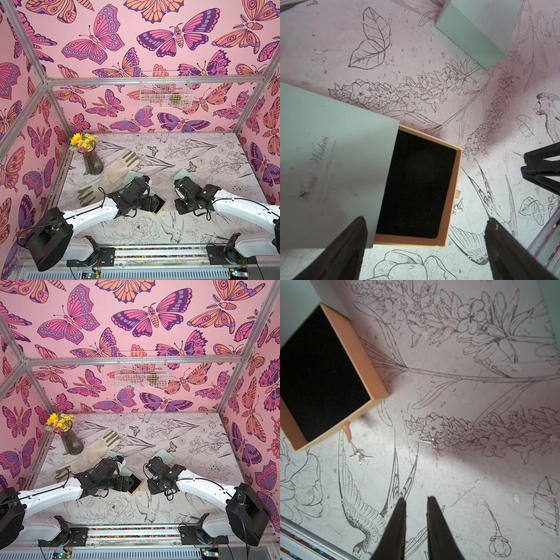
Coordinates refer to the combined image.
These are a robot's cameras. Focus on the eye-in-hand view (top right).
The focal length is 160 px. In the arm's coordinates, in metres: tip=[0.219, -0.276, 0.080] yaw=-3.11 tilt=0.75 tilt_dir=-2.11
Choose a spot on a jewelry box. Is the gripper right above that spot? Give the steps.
Jewelry box: pixel (302, 164)
Spot straight below the gripper: (402, 206)
Offset right in the picture ≈ -0.070 m
Offset up in the picture ≈ 0.035 m
Picture right, in the arm's axes = (cos(yaw), sin(yaw)) = (cos(-3.11), sin(-3.11)) = (-1.000, -0.032)
Picture up, in the arm's axes = (-sin(yaw), cos(yaw)) = (0.032, -1.000)
Move = offset right × picture right + offset up × picture up = -0.070 × (-1.000, -0.032) + 0.035 × (0.032, -1.000) = (0.071, -0.033) m
Goal = tip + move = (0.219, -0.276) + (0.071, -0.033) = (0.290, -0.309) m
Length of the move = √(0.071² + (-0.033)²) = 0.078 m
Lined up (within 0.02 m)? 0.078 ≥ 0.02, so no
